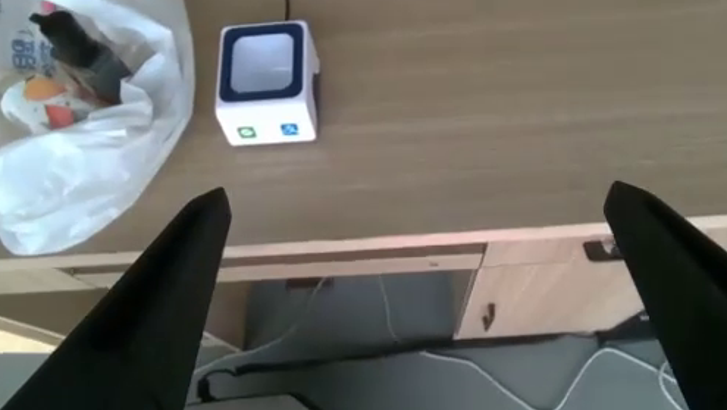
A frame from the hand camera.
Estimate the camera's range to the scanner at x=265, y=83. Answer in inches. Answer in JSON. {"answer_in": 19.3}
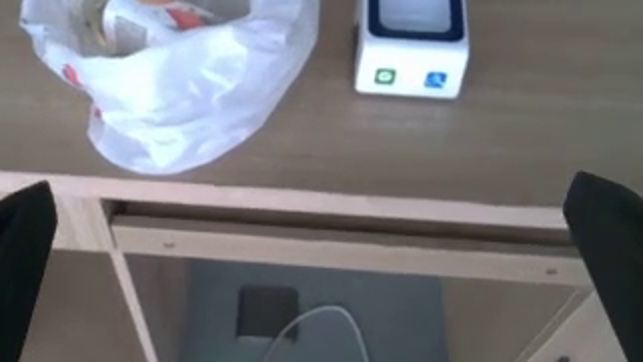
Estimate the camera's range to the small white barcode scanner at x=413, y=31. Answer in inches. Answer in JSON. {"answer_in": 24.0}
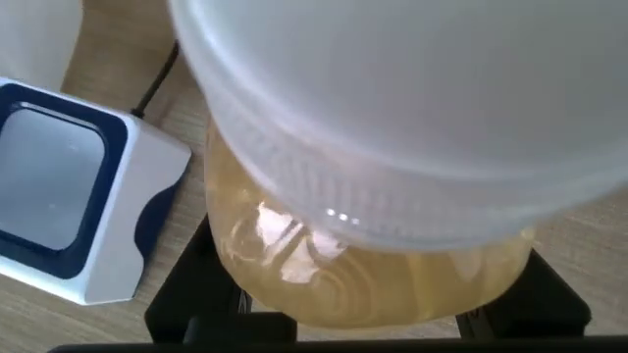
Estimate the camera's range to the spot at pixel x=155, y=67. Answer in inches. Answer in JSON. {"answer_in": 9.7}
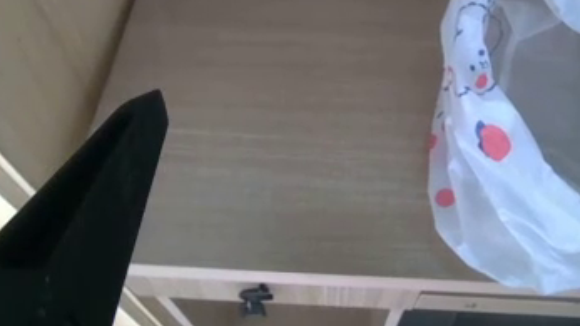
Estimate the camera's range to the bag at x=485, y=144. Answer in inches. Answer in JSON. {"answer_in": 15.4}
